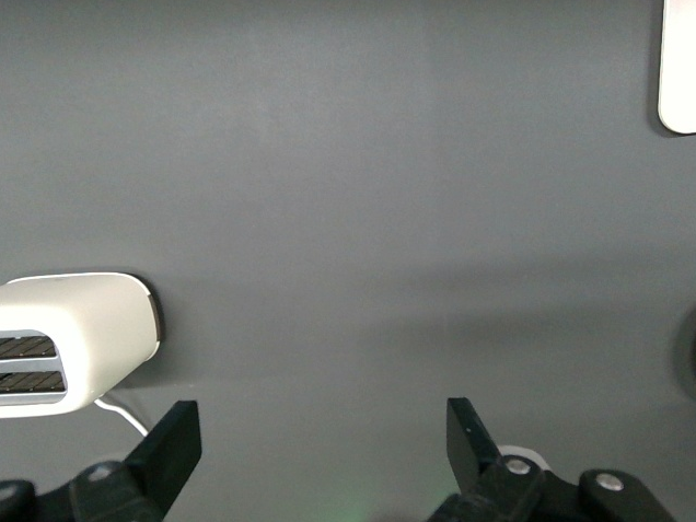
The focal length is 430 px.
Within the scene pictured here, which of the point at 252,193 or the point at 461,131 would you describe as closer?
the point at 461,131

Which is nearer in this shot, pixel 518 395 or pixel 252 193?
pixel 252 193

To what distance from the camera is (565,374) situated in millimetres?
588

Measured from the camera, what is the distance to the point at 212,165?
557 millimetres

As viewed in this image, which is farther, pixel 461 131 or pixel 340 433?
pixel 340 433

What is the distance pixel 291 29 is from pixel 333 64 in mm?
64

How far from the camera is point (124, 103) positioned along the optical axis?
546 millimetres

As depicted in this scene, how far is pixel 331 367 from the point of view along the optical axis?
0.611 meters

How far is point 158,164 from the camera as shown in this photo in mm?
561

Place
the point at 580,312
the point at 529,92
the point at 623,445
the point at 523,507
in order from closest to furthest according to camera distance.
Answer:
1. the point at 523,507
2. the point at 529,92
3. the point at 580,312
4. the point at 623,445

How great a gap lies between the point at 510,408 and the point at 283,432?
33.8 centimetres

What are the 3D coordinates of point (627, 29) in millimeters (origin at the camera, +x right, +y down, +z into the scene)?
(324, -269, 488)

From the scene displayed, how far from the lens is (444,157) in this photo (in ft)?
1.754

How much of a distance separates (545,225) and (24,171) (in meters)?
0.699

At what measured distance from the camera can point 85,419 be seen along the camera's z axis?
65.9cm

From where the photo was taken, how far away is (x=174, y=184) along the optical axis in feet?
1.857

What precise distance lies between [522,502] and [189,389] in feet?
2.048

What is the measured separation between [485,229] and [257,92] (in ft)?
1.109

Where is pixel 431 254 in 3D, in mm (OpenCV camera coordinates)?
(111, -9, 563)

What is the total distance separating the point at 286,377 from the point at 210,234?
231 millimetres

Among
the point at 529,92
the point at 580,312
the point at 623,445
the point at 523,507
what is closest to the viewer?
the point at 523,507

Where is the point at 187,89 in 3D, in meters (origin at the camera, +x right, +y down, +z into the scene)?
(-0.203, -0.217, 0.537)

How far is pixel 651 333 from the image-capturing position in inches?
22.34
